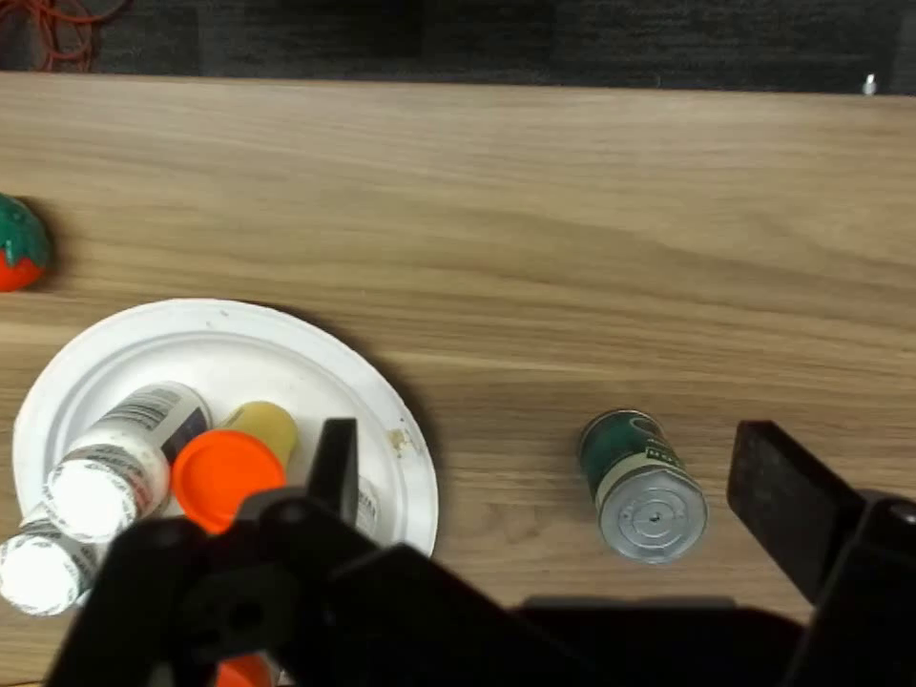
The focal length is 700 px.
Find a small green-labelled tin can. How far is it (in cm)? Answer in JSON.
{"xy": [647, 497], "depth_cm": 29.0}
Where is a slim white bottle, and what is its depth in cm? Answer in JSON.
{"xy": [109, 480], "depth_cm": 28.4}
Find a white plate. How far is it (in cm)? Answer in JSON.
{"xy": [227, 346], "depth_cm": 34.8}
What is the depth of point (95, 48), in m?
1.37
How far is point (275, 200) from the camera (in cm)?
32.8
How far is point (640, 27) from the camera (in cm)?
128.1
